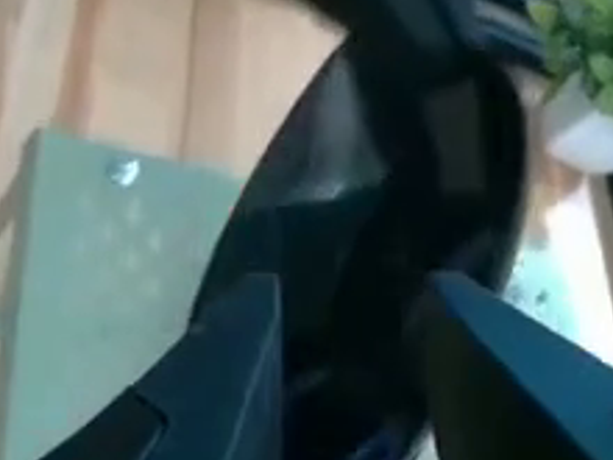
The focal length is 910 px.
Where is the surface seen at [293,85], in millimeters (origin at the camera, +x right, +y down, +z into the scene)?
(-8, -91, 563)

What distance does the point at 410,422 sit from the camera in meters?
0.162

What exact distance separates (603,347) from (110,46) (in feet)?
1.225

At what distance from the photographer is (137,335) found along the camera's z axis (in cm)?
27.0

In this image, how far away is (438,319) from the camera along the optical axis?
0.101m

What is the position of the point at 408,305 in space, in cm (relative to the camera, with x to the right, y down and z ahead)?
(1.8, 1.3, 16.7)

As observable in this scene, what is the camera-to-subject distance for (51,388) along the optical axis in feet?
0.819

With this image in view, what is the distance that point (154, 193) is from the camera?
0.294 metres

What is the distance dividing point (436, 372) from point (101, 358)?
0.577ft

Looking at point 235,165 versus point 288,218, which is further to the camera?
point 235,165

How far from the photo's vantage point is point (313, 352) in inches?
6.90

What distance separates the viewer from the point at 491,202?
16.6 cm

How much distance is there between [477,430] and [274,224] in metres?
0.114

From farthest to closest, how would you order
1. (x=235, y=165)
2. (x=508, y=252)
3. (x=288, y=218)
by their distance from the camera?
(x=235, y=165) > (x=288, y=218) > (x=508, y=252)

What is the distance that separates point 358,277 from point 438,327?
7.6 centimetres

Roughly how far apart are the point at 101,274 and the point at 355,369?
12.4cm

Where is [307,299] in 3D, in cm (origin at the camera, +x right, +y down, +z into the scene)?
(0.0, 1.4, 18.2)

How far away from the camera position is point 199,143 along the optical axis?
504 mm

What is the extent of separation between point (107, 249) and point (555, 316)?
0.190 m

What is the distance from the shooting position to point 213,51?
0.538 m

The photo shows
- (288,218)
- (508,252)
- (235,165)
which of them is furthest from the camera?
(235,165)
